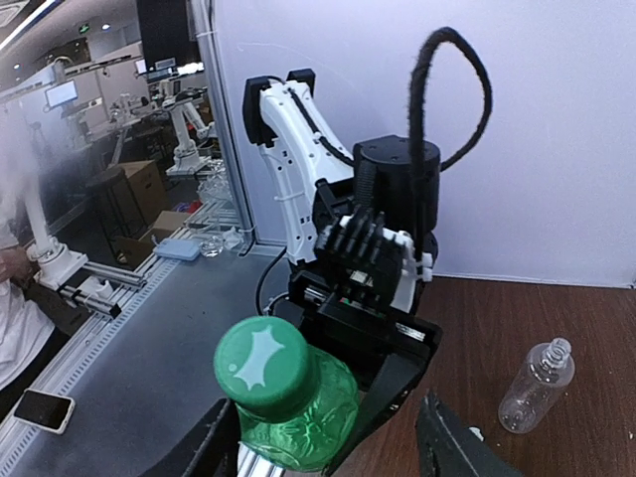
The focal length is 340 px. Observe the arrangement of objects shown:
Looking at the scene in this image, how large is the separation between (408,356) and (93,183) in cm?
259.7

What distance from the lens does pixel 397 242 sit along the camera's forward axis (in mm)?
141

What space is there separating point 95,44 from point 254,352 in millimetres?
4658

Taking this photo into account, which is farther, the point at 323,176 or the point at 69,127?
the point at 69,127

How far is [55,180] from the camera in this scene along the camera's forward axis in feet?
8.098

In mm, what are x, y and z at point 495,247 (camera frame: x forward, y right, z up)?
(664, 372, -25)

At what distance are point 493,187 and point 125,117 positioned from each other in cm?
382.2

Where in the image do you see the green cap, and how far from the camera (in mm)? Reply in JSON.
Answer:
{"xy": [263, 363], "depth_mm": 92}

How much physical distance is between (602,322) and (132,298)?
3.419 ft

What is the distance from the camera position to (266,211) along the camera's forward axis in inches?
31.42

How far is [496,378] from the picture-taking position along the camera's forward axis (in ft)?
1.510

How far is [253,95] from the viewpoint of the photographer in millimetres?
401

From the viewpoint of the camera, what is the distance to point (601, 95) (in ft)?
1.412

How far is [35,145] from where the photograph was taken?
7.297 feet

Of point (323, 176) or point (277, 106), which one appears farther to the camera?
point (277, 106)

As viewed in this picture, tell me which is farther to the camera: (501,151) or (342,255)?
(501,151)

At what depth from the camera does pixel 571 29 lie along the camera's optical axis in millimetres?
390

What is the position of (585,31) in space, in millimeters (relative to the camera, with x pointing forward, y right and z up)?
(381, 454, 354)
